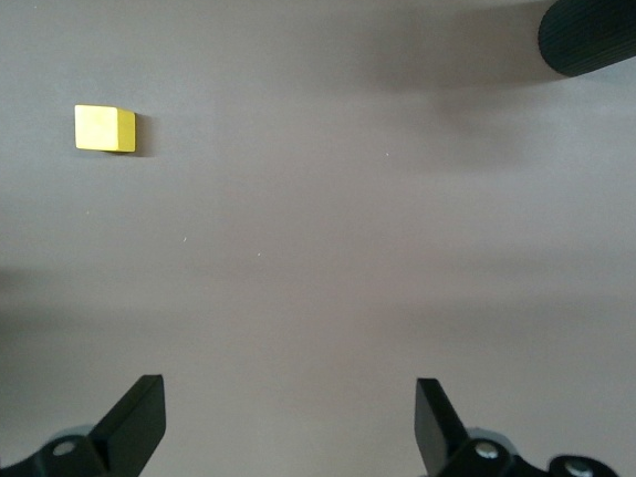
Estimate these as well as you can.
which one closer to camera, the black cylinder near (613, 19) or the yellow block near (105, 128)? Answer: the black cylinder
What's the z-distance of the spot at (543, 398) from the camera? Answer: approx. 58 cm
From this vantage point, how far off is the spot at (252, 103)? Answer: approx. 53 cm
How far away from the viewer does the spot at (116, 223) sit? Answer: approx. 55 cm
